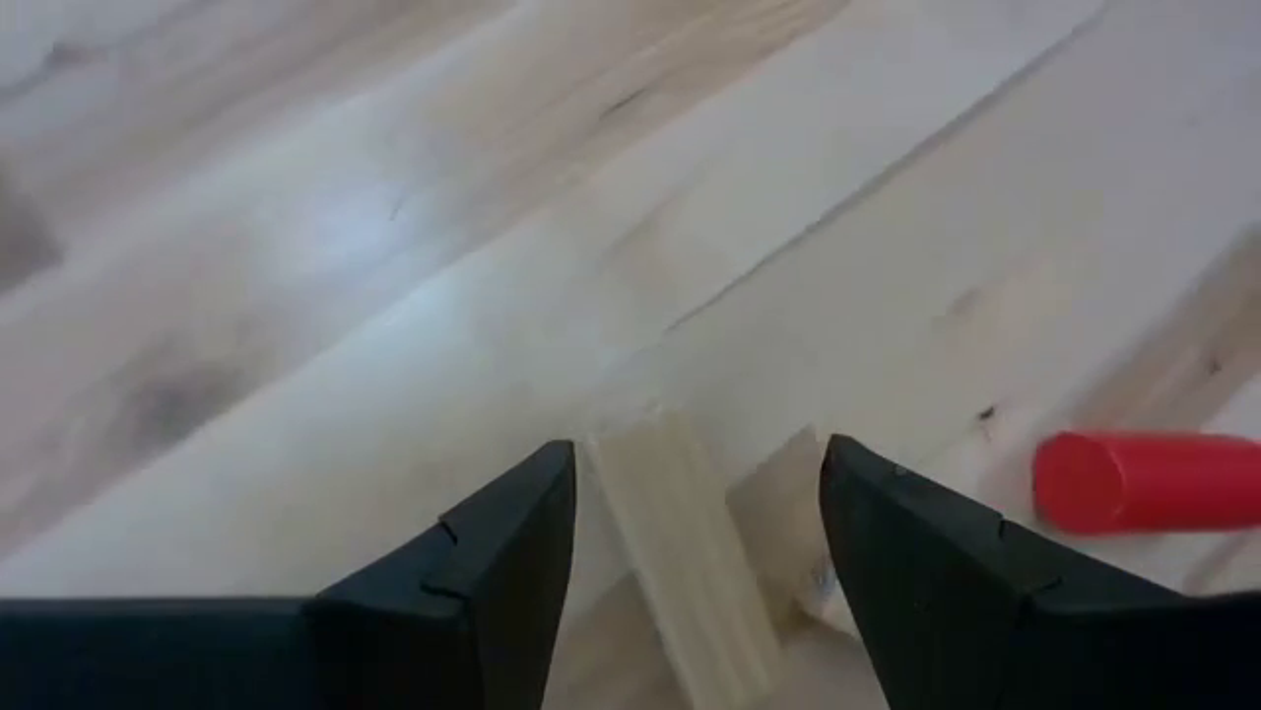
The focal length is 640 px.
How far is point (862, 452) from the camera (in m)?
0.099
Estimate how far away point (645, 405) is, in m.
0.161
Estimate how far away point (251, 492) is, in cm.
13.7
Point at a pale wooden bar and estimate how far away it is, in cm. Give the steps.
Location: (678, 563)
Opposite edges: (638, 581), (740, 537)
Size in the image = sqrt((740 - 638)^2 + (581 - 537)^2) = 111 px
Physical size: about 2.8 cm
Depth = focal length * physical size / size in the image = 640 * 2.8 / 111 = 16.1 cm
